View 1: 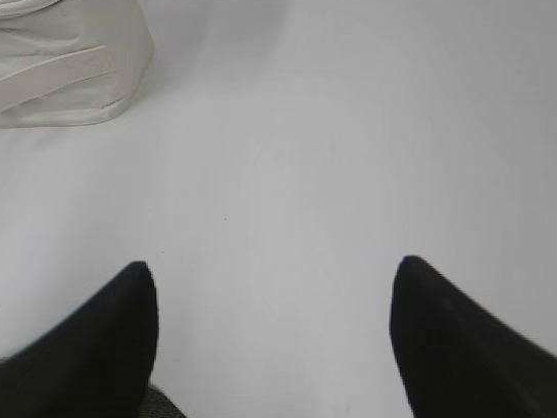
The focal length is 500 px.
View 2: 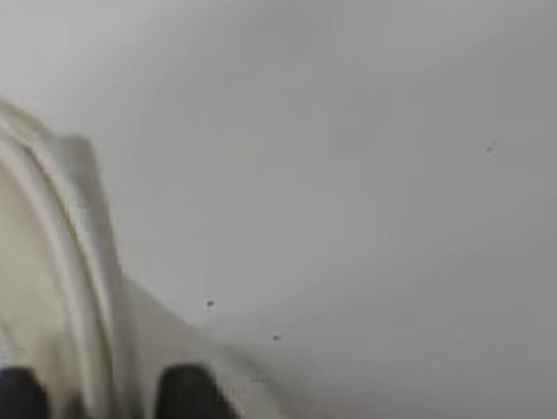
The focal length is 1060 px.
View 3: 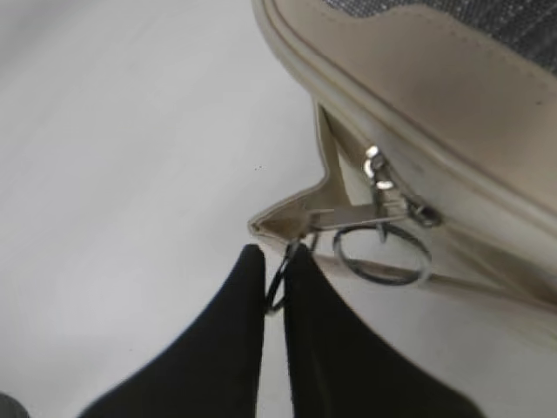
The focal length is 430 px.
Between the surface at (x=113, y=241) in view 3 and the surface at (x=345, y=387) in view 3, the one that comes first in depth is the surface at (x=345, y=387) in view 3.
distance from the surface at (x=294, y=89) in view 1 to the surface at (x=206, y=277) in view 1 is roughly 7.8 in
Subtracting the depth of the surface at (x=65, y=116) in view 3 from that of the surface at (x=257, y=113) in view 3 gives -2.1 in.
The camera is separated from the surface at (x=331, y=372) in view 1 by 11.9 in.
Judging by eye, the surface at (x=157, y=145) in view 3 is 10.6 in from the camera.
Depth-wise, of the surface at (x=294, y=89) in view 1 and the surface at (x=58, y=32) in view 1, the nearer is the surface at (x=58, y=32) in view 1.
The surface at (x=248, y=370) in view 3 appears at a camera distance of 2.8 in.
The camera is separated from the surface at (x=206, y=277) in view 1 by 14.0 in.
